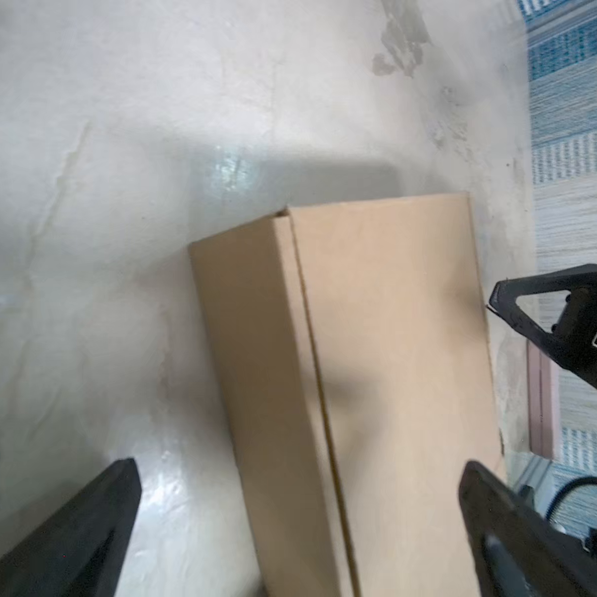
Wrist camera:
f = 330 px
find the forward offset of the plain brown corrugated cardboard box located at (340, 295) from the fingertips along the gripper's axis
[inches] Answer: Approximately 1.1 in
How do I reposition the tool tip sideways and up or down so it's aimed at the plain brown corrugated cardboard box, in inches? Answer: 0.5 in to the right, 1.6 in up
